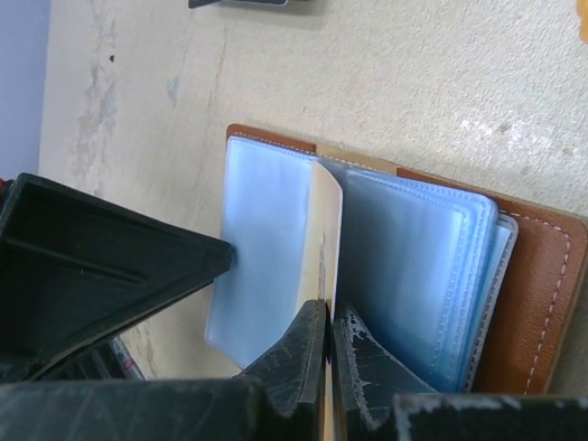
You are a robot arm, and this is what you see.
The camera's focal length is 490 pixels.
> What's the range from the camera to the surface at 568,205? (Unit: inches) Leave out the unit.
4.2
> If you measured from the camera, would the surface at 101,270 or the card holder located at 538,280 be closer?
card holder located at 538,280
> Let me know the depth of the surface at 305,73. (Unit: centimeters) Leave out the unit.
18.7
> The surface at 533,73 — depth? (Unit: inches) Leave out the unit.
4.5
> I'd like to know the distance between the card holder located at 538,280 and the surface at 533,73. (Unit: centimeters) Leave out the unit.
5.1
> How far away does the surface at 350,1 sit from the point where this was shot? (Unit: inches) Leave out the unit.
6.6
